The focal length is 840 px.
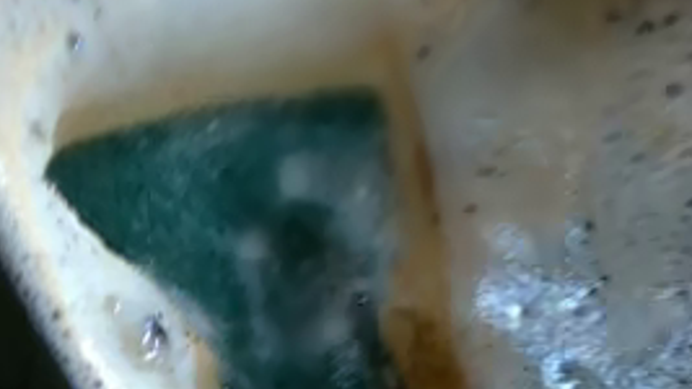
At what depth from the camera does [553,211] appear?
13.4 cm

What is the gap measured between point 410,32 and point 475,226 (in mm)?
33

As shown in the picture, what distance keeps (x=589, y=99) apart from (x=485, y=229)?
0.085 ft

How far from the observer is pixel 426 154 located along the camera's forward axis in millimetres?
133

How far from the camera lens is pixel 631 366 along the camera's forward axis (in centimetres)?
14.3

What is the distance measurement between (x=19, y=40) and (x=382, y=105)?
61mm

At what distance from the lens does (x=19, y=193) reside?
14.9 centimetres

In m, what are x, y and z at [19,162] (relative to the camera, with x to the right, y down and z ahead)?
(-0.058, -0.006, 0.146)

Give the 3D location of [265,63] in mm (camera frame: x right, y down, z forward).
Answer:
(-13, -20, 132)

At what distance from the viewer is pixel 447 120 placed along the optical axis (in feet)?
0.429

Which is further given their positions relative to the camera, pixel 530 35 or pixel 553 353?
pixel 553 353

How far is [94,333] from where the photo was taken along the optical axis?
0.521 feet

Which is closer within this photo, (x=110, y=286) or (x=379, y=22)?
(x=379, y=22)

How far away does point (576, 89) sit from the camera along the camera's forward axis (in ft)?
0.413

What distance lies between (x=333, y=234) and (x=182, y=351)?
2.03 inches

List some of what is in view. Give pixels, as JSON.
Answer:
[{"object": "dark green sponge", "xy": [263, 309]}]

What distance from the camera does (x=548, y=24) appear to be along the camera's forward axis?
12.3cm
